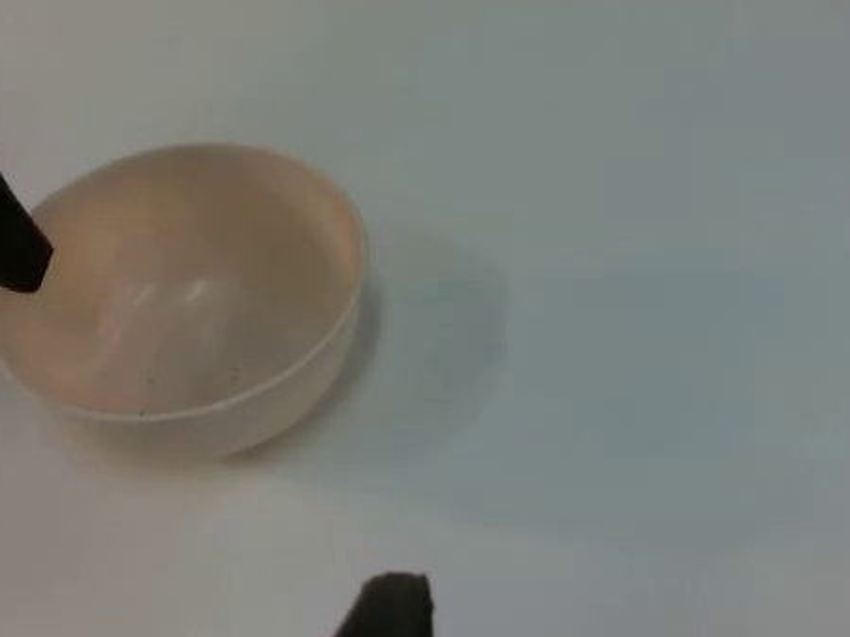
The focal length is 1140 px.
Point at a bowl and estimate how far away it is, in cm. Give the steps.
Location: (188, 326)
Endpoints: (37, 207), (334, 377)
Size in pixels = √((334 − 37)² + (377 − 207)²) = 342 px
Physical size ≈ 14.1 cm
Depth = focal length × physical size ÷ size in pixels = 1140 × 14.1 ÷ 342 = 47.0 cm
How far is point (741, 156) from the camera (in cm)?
56.9
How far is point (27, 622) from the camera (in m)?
0.424
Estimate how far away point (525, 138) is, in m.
0.586
